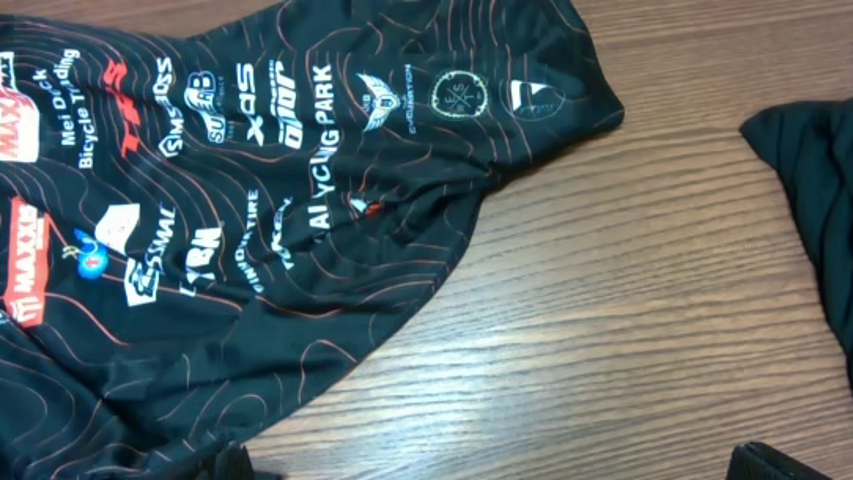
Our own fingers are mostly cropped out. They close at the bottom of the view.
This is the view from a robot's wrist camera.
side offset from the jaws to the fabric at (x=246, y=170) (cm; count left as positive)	16.8
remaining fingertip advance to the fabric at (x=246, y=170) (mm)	277
